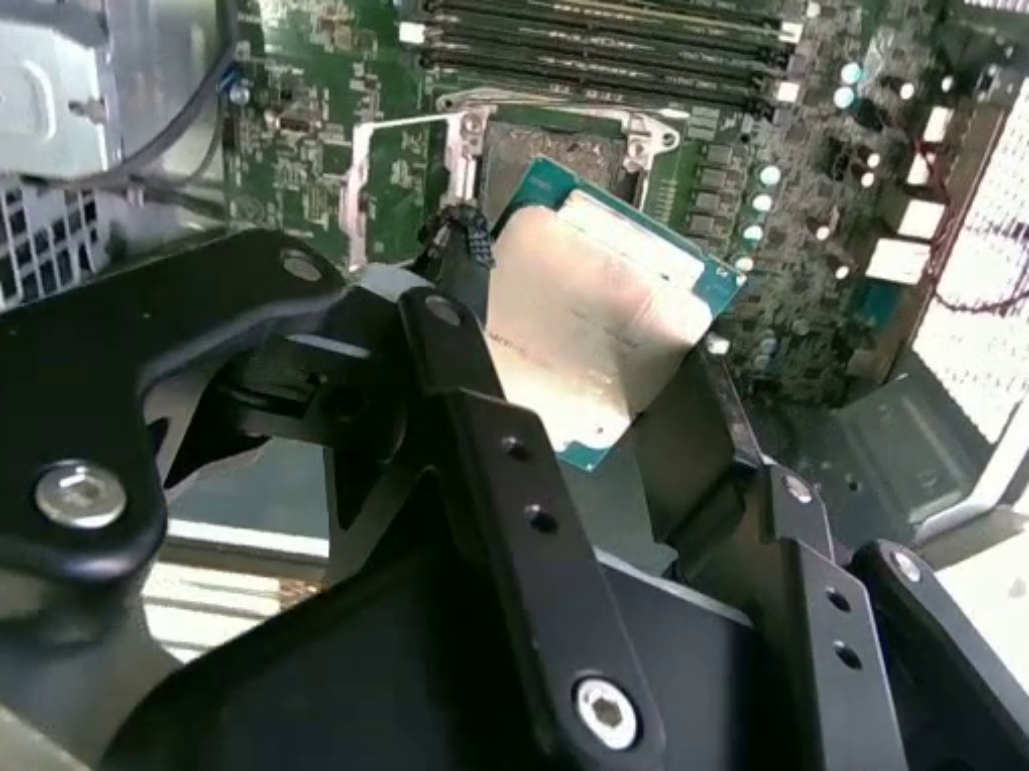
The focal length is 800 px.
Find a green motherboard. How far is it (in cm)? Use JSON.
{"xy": [721, 59], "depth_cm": 32.2}
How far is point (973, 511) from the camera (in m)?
0.265
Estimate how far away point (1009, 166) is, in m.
0.289
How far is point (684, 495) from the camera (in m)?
0.140
